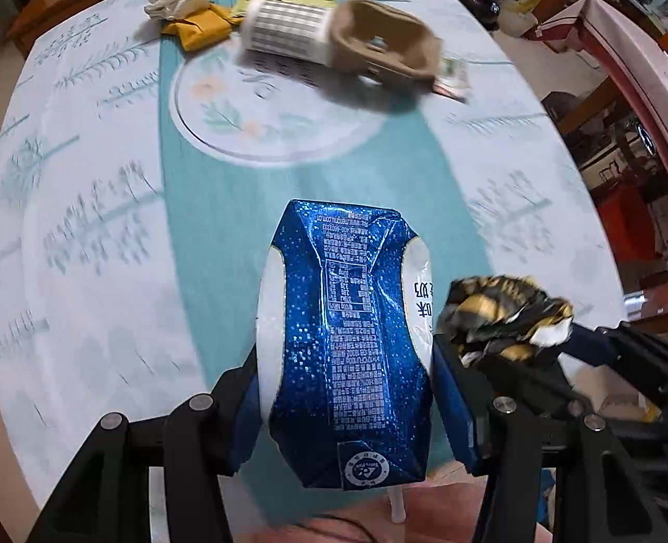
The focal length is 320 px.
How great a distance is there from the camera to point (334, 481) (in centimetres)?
8.6

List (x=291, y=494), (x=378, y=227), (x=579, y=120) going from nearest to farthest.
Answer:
1. (x=378, y=227)
2. (x=291, y=494)
3. (x=579, y=120)

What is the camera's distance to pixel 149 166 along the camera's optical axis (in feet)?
0.700

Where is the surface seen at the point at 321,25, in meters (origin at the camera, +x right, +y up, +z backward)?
(-0.013, 0.199, -0.206)

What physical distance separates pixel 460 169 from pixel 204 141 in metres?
0.211

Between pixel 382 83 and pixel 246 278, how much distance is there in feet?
0.687

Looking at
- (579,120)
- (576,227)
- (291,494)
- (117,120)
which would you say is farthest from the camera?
(579,120)

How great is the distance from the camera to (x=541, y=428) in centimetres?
6.5

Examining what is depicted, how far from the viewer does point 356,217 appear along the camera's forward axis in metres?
0.107

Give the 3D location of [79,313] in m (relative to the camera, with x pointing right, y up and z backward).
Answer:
(-0.192, -0.033, -0.184)

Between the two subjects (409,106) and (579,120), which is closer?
(409,106)

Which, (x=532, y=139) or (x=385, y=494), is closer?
(x=385, y=494)

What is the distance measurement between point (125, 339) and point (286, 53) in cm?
25.9

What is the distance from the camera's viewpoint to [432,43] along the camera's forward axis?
0.230m

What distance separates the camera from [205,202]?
0.214 meters

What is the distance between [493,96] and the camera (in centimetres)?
27.7

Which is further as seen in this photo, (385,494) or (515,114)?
(515,114)

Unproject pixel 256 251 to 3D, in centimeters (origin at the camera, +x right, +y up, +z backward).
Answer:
(-5.2, 1.3, -21.2)

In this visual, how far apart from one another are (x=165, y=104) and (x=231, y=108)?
0.065m

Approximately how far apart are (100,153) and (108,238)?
0.083 metres

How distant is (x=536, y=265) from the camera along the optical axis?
0.240m

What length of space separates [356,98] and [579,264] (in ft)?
0.864

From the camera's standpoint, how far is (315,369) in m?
0.091
